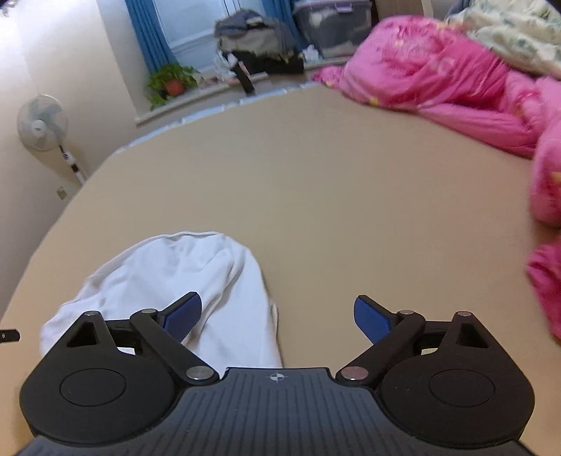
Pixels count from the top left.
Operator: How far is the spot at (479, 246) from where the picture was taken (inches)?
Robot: I'd estimate 11.0 in.
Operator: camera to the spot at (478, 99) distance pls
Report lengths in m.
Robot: That's 0.462 m.
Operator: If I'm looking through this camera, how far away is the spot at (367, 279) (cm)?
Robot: Close to 29.6 cm.
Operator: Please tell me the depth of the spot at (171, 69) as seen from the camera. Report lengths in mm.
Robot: 1611 mm or so.
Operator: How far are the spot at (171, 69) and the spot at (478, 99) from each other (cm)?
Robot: Approximately 201.9 cm.
